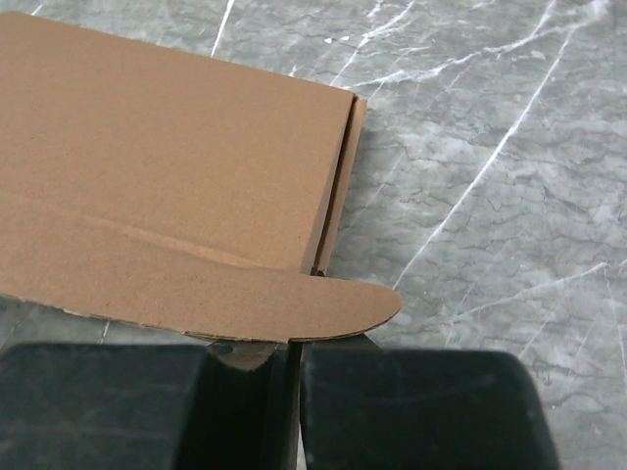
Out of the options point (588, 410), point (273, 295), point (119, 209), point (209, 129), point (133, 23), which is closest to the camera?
point (273, 295)

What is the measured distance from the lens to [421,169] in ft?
0.74

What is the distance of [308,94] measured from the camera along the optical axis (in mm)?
191

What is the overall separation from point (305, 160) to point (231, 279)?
3.41 inches

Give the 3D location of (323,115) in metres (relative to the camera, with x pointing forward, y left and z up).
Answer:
(0.184, -0.001, 0.056)

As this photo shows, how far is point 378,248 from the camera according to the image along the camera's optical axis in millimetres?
215

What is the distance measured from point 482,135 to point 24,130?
0.23m

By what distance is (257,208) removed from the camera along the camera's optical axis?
154 millimetres

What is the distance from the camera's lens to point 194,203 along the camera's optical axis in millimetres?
150

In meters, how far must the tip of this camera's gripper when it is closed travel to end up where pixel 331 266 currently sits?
0.06

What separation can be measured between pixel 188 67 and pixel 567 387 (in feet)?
0.83

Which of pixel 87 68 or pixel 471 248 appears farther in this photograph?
pixel 471 248

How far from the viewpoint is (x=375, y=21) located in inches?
9.67

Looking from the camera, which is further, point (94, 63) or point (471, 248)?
point (471, 248)

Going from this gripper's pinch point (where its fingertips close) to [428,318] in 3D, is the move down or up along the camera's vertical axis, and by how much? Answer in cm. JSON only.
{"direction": "down", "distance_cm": 2.8}

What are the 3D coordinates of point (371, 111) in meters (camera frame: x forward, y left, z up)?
(0.233, -0.031, 0.074)

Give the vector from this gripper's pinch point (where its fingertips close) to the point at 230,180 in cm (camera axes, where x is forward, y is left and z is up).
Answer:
(0.8, 3.1, 4.0)

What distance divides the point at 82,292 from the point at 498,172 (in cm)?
21.5

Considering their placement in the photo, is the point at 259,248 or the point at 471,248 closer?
the point at 259,248

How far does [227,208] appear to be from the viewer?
152 mm

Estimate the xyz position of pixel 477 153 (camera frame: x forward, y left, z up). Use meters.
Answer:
(0.226, -0.092, 0.047)

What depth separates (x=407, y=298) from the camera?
0.686 ft

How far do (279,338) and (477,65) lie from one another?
0.23m

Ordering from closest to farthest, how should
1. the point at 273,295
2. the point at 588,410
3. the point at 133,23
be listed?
the point at 273,295
the point at 588,410
the point at 133,23

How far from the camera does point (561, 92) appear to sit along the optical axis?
234mm

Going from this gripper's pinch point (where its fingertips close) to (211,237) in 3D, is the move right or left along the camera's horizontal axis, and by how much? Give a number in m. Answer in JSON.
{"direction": "left", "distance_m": 0.036}

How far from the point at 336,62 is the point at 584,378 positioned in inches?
8.94
